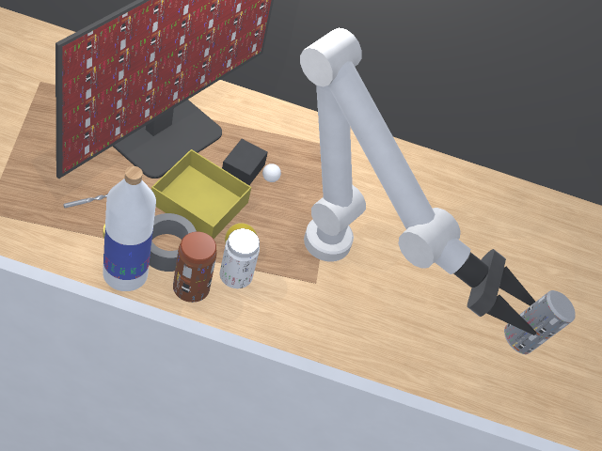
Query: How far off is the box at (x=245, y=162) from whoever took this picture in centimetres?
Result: 225 cm
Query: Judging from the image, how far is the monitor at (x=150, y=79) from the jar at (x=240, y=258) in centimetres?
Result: 41 cm
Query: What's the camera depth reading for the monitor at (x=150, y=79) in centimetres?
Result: 211 cm
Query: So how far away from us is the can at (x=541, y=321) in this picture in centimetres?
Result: 186 cm
